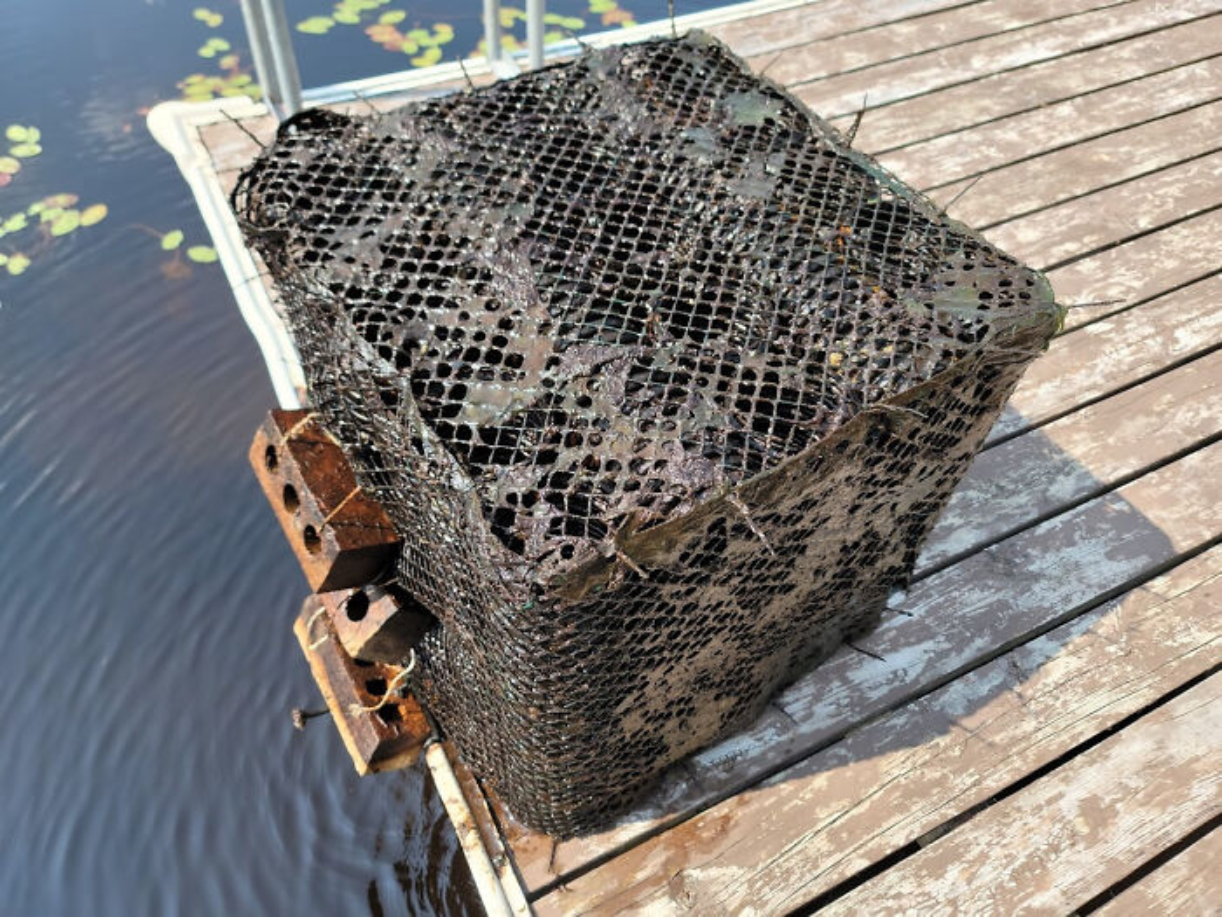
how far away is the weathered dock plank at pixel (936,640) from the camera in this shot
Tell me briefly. In camera coordinates, the weathered dock plank at pixel (936,640) has a depth of 1.38 metres.
